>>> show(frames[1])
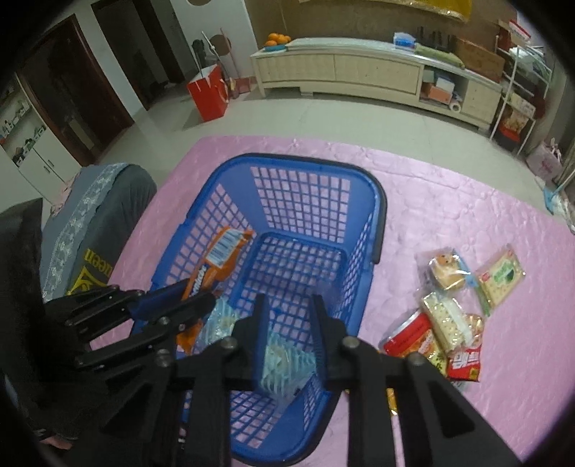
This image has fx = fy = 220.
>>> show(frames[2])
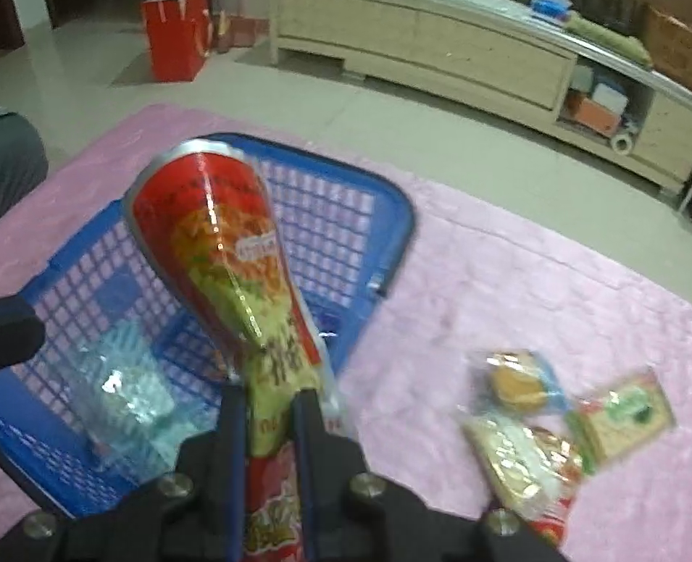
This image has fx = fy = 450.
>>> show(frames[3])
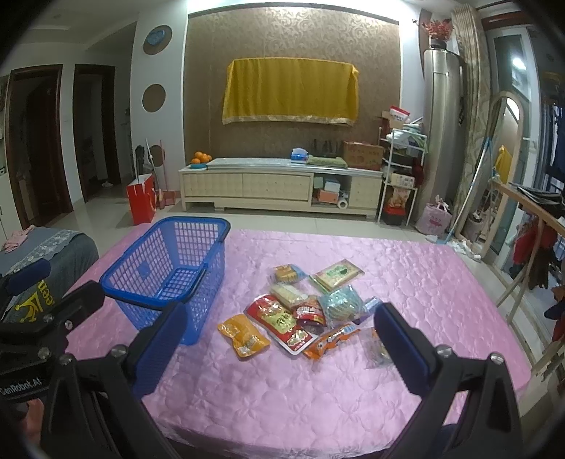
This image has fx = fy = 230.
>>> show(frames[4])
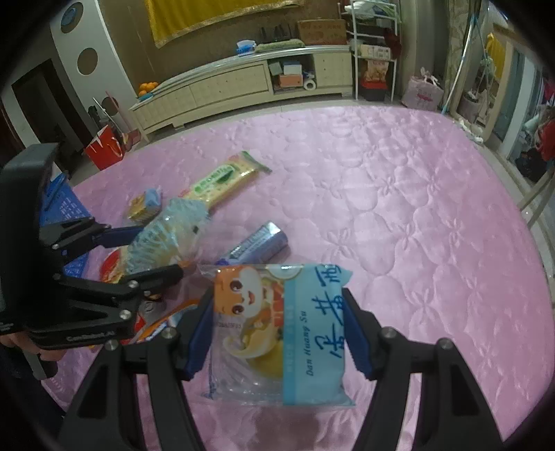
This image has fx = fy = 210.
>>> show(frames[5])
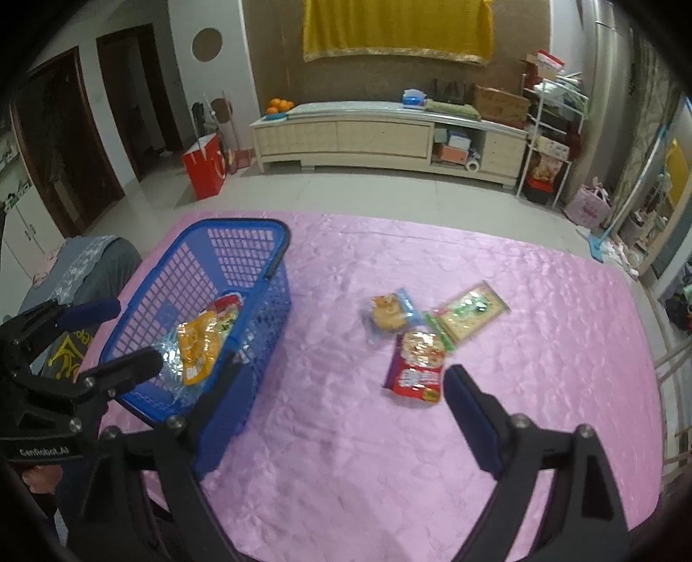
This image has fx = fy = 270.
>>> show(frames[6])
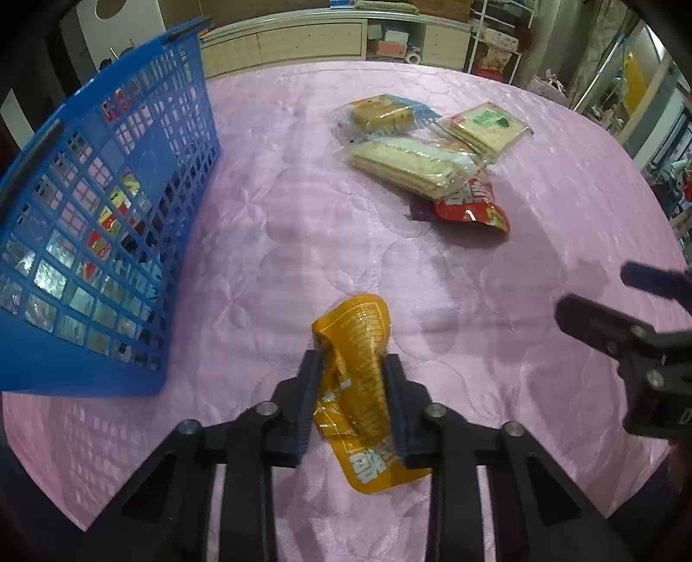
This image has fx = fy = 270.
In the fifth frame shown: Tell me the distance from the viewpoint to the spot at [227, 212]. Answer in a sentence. The spot at [227, 212] has a depth from the camera of 582 millimeters.
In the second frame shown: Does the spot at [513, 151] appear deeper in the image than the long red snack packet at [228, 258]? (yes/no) yes
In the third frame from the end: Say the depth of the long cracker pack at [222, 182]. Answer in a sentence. The distance between the lens and the long cracker pack at [222, 182] is 266 millimeters.
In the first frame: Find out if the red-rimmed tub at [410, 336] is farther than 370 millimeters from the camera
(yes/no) no
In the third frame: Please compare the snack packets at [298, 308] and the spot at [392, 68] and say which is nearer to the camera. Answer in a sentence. Checking the snack packets at [298, 308] against the spot at [392, 68], the one with less depth is the snack packets at [298, 308].
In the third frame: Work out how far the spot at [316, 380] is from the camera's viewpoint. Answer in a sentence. From the lens, the spot at [316, 380] is about 284 millimeters away.
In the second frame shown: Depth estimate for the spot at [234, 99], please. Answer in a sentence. From the lens, the spot at [234, 99] is about 1464 millimeters away.
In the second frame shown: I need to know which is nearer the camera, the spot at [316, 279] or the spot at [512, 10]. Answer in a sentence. Comparing how far the spot at [316, 279] and the spot at [512, 10] are from the camera, the nearer is the spot at [316, 279].
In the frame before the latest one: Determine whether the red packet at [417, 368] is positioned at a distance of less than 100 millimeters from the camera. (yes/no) no
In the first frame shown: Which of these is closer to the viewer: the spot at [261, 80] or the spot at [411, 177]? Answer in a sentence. Between the spot at [261, 80] and the spot at [411, 177], the one that comes first in depth is the spot at [411, 177].
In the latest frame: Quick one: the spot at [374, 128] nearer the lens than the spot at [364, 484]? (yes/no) no
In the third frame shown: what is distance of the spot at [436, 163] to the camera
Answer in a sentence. The depth of the spot at [436, 163] is 1516 millimeters.
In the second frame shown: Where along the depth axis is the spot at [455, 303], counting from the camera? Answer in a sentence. The spot at [455, 303] appears at a camera distance of 399 millimeters.
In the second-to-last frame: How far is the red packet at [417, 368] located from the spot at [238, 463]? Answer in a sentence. The direct distance between the red packet at [417, 368] and the spot at [238, 463] works out to 248 millimeters.
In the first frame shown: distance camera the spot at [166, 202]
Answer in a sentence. In camera coordinates, the spot at [166, 202] has a depth of 405 millimeters.
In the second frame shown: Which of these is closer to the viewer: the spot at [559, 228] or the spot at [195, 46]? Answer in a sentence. The spot at [559, 228] and the spot at [195, 46] differ in depth, and the closer of them is the spot at [559, 228].
